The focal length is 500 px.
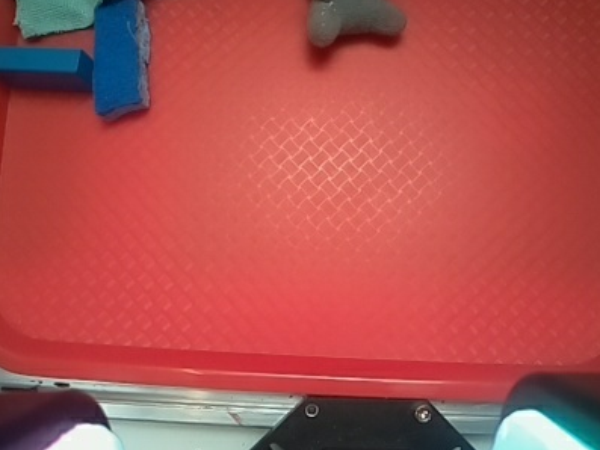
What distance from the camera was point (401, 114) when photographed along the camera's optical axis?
0.302 metres

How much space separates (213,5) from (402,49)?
120 millimetres

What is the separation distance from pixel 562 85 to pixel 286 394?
0.822ft

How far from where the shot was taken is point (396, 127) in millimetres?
301

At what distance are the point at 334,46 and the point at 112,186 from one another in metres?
0.160

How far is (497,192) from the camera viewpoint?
0.974 feet

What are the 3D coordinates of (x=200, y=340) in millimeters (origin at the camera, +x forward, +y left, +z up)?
(287, 58, -67)

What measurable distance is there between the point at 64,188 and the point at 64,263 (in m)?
0.046

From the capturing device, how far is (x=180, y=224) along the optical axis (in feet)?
0.966

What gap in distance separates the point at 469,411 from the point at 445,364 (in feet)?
0.100

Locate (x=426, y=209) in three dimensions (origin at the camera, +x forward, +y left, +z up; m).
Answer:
(0.296, -0.075, 0.009)

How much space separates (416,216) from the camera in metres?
0.295

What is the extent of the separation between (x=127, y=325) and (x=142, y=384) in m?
0.036

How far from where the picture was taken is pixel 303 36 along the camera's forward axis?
308mm

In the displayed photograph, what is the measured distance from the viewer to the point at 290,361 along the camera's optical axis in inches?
11.09

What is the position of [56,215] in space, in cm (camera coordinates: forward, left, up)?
(29.6, 14.7, 0.6)

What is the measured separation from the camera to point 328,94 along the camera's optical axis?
0.304m

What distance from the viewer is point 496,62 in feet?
1.004
